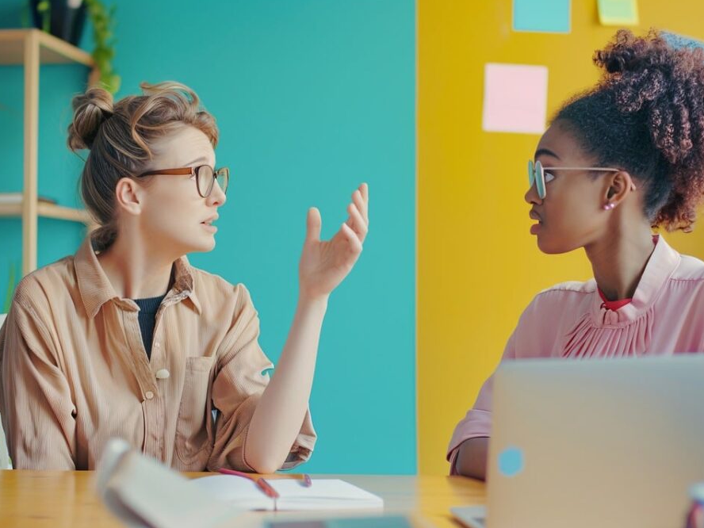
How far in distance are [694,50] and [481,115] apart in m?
1.31

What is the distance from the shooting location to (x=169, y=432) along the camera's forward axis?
1752 mm

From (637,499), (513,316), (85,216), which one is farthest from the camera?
(513,316)

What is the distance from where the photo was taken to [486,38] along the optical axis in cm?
305

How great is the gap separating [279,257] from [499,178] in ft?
2.66

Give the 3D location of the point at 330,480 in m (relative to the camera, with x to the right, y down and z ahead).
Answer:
(-0.03, 0.34, 1.41)

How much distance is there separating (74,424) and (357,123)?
1.69m

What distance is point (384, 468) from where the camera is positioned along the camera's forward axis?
303 cm

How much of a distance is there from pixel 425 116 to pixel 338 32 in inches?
16.7

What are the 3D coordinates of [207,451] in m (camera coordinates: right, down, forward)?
(-0.29, 0.37, 1.77)

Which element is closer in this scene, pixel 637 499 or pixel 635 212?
pixel 637 499

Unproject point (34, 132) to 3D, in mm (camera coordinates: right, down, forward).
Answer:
(-1061, -439, 2987)

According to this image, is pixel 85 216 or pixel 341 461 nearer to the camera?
pixel 85 216

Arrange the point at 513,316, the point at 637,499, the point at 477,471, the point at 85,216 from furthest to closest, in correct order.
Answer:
the point at 513,316, the point at 85,216, the point at 477,471, the point at 637,499

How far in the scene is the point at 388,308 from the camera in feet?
10.0

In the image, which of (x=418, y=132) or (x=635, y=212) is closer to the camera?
(x=635, y=212)

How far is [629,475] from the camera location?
90cm

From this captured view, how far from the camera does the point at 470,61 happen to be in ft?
10.0

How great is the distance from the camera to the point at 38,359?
1.69 meters

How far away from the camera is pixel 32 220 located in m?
2.97

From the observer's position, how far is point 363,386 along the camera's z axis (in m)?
3.04

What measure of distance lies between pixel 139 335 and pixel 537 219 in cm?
83

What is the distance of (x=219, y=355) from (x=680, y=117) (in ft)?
3.36
